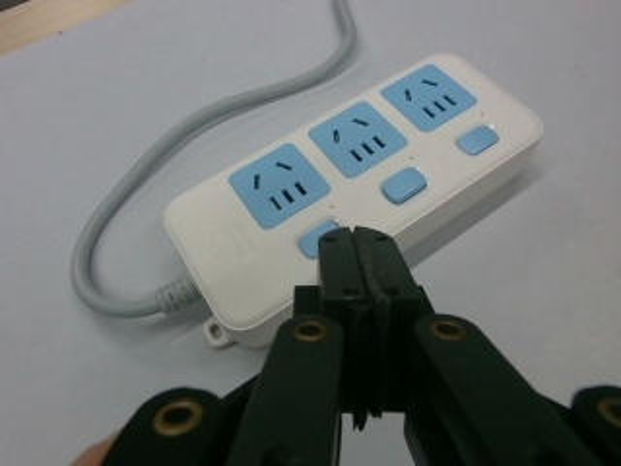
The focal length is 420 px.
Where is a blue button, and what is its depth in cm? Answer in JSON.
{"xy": [404, 183], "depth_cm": 17.6}
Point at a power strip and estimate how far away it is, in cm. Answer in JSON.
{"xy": [385, 167], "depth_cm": 18.3}
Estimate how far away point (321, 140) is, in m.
0.192
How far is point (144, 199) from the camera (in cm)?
22.1
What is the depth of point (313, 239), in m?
0.168
